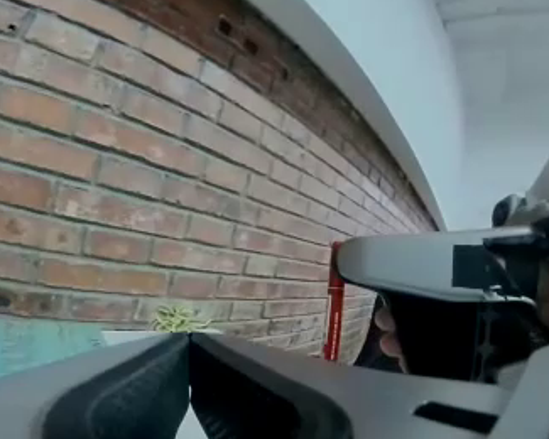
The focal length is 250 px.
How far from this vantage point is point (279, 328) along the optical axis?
0.768m

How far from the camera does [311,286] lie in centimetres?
85.2

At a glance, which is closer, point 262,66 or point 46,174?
point 46,174

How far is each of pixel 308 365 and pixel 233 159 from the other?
47.6 cm

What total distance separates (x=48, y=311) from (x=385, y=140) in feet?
3.735

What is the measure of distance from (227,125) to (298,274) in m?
0.481

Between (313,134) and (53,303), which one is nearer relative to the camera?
(53,303)

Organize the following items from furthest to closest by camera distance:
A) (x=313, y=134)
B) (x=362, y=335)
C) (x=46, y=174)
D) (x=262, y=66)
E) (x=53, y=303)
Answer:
(x=362, y=335) → (x=313, y=134) → (x=262, y=66) → (x=53, y=303) → (x=46, y=174)

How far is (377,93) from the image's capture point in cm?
67.3

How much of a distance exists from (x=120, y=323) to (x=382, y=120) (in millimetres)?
924

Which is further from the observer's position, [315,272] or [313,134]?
[315,272]

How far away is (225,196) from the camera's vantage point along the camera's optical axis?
512mm

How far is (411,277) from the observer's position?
4.96 inches

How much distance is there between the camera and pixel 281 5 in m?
0.426

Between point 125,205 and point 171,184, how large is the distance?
0.090 meters

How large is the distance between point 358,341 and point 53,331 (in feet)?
4.885

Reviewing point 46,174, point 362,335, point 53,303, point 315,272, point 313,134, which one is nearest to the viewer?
point 46,174

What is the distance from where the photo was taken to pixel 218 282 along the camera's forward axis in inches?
21.40

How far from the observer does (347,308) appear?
3.724ft

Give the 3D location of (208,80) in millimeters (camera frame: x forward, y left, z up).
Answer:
(434, 111, 266)

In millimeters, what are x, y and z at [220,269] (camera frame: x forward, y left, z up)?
(539, 113, -109)

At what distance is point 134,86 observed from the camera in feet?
1.085

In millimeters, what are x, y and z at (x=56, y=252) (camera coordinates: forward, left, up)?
(283, 316, -55)
